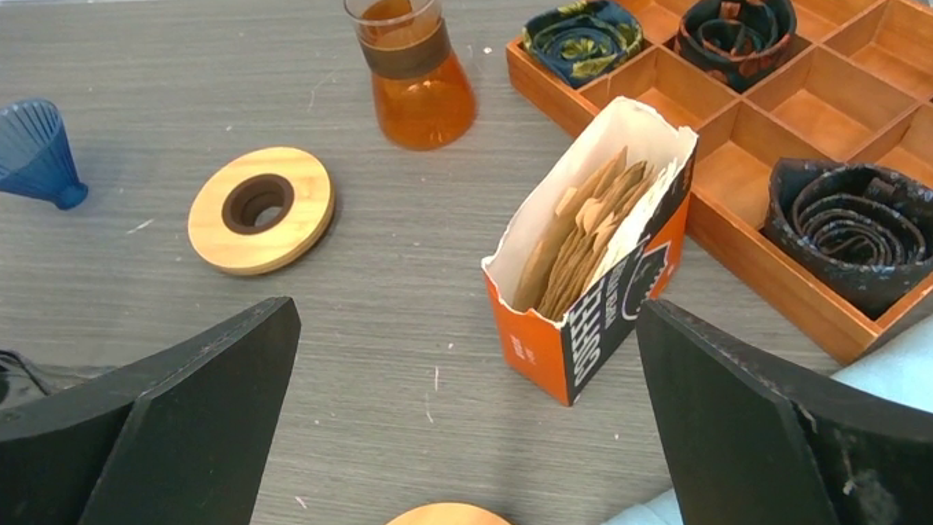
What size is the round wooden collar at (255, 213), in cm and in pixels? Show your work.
Actual size ≈ 11.9 cm
Endpoints: (192, 246), (329, 177)
Apparent size = √((329 - 192)² + (246 - 177)²) = 153 px
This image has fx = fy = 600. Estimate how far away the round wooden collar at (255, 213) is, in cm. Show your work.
Depth = focal length · actual size / apparent size = 600 · 11.9 / 153 = 46.7 cm
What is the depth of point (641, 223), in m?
0.32
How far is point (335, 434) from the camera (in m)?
0.39
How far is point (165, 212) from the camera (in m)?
0.53
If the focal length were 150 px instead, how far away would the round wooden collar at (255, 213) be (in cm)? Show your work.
Depth = focal length · actual size / apparent size = 150 · 11.9 / 153 = 11.7 cm
